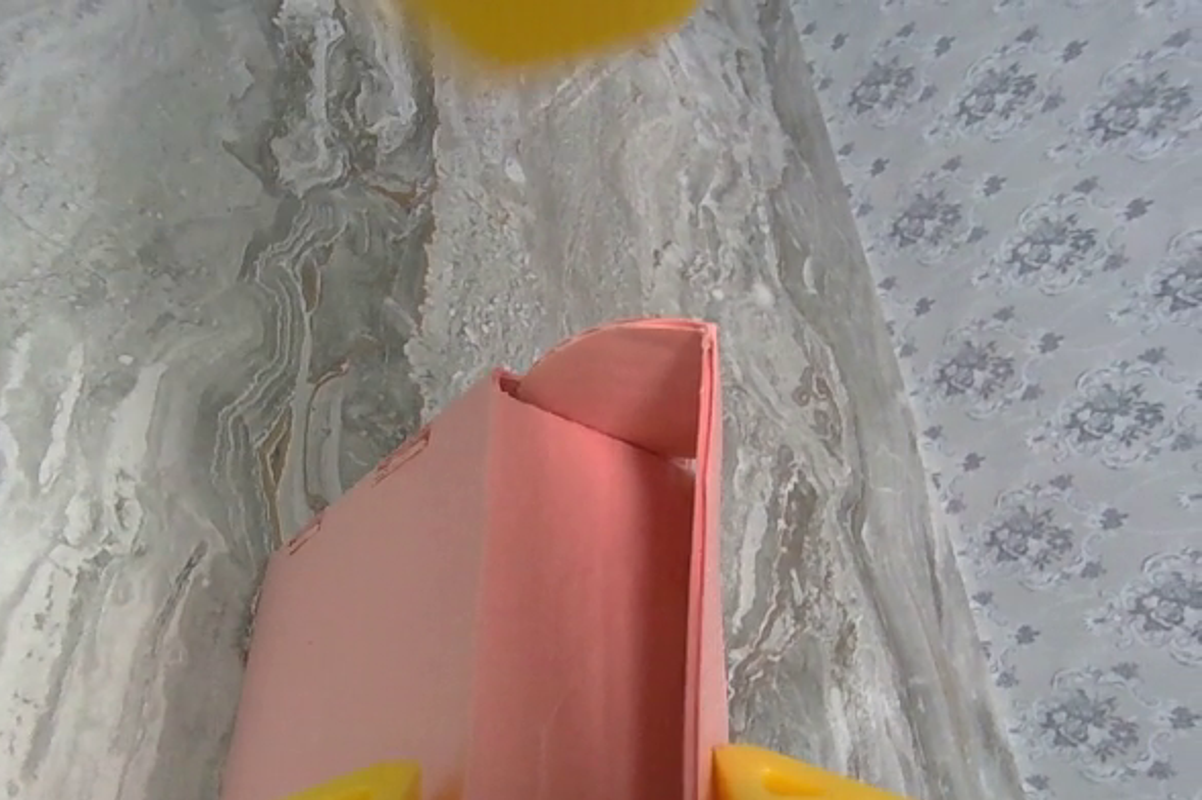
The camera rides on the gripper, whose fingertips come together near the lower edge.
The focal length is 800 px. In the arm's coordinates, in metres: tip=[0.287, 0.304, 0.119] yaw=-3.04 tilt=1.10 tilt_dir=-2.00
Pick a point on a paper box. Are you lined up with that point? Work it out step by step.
Paper box: at (511, 654)
Spot straight below the gripper: (560, 792)
Offset right in the picture ≈ -0.008 m
Offset up in the picture ≈ 0.015 m
Picture right, in the arm's axes = (cos(yaw), sin(yaw)) = (cos(-3.04), sin(-3.04)) = (-0.995, -0.101)
Picture up, in the arm's axes = (-sin(yaw), cos(yaw)) = (0.101, -0.995)
Move = offset right × picture right + offset up × picture up = -0.008 × (-0.995, -0.101) + 0.015 × (0.101, -0.995) = (0.009, -0.014) m
New position = tip + move = (0.287, 0.304) + (0.009, -0.014) = (0.296, 0.290) m
Distance to move = √(0.009² + (-0.014)²) = 0.017 m
Lined up (within 0.02 m)? 0.017 < 0.02, so yes
